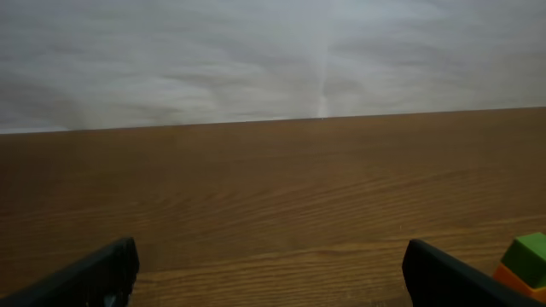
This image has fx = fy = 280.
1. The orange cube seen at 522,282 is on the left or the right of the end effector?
right
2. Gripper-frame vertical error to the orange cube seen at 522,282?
down 106 millimetres
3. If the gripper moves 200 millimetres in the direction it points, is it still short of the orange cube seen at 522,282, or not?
nope
